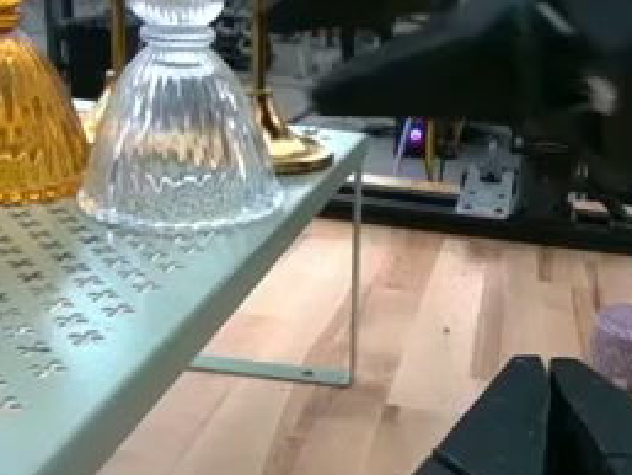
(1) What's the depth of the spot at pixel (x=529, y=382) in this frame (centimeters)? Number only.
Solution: 9.3
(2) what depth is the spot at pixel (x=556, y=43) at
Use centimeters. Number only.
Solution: 23.5
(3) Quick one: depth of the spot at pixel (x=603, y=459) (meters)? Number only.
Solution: 0.071
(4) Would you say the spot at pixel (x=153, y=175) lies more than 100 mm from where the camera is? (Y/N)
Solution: Y
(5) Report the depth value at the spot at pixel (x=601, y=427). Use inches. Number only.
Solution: 3.1
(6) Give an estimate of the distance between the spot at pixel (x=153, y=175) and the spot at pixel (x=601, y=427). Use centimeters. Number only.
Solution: 25.5
